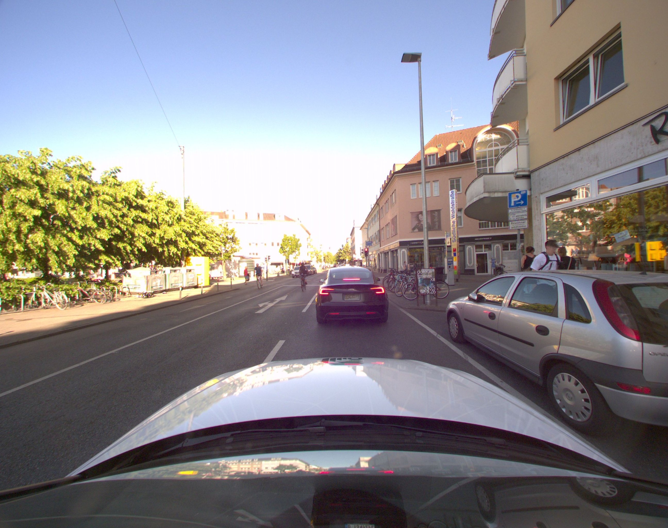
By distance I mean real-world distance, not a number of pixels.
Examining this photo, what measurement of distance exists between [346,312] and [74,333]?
24.1 feet

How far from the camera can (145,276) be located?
14.2 m

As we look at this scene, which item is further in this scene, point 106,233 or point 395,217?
point 395,217

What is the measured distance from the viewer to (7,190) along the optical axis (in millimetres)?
9724

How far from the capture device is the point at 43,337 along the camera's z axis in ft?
21.4

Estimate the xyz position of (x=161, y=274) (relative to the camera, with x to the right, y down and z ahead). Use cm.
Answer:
(-1085, 71, 1534)

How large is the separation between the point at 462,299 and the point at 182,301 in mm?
12823

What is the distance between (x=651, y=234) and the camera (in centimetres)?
580

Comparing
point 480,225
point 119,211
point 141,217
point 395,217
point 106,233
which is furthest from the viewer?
point 395,217

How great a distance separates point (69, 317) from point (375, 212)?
40.2 metres

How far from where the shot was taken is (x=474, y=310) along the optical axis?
13.1 feet

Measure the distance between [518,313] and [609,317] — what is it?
85 cm

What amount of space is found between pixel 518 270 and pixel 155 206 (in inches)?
767

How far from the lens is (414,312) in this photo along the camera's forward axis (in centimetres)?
756

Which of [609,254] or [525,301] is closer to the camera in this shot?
[525,301]

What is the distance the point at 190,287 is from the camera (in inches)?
710

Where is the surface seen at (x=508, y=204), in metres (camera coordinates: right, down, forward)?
(4.54, -1.53, 6.67)

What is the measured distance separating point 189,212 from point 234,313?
15520mm

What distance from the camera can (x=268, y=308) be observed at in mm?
8784

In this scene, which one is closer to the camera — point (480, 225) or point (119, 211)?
point (119, 211)

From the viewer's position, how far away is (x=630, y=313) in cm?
206

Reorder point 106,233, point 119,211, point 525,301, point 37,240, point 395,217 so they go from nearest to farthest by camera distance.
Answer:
point 525,301, point 37,240, point 106,233, point 119,211, point 395,217

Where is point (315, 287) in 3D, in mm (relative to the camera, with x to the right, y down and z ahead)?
(-1588, 1651, 17116)
